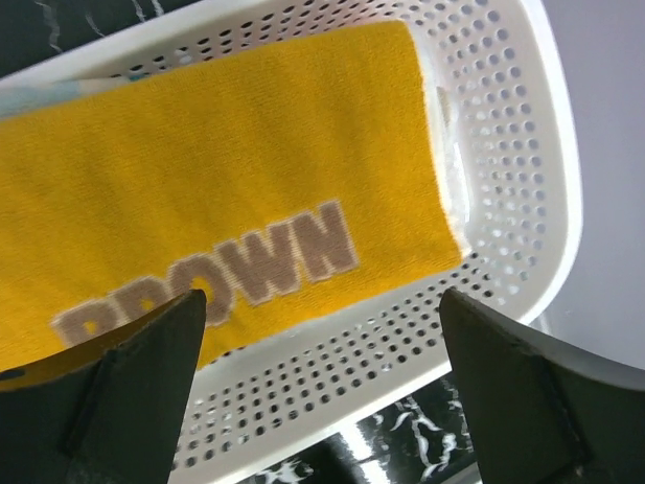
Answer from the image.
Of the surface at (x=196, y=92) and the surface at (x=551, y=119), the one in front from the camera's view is the surface at (x=196, y=92).
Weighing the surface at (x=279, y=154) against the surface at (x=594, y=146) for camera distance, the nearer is the surface at (x=279, y=154).
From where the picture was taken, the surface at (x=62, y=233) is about 16.5 centimetres away.
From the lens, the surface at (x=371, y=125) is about 19.2 centimetres away.
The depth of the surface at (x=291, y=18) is 21.3 centimetres.
